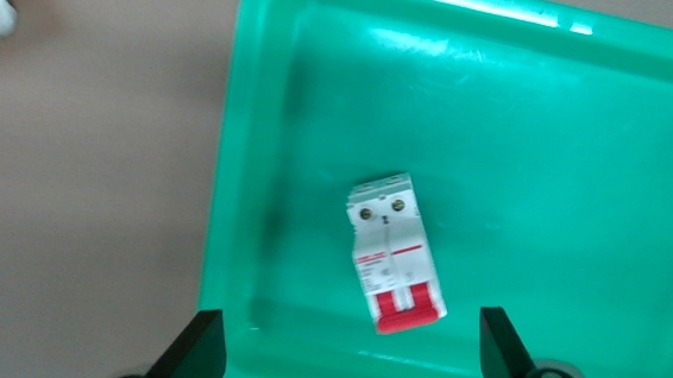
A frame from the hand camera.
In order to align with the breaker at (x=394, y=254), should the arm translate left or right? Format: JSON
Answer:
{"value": "right"}
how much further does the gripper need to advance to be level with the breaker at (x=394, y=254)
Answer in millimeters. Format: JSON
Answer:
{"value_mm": 62}
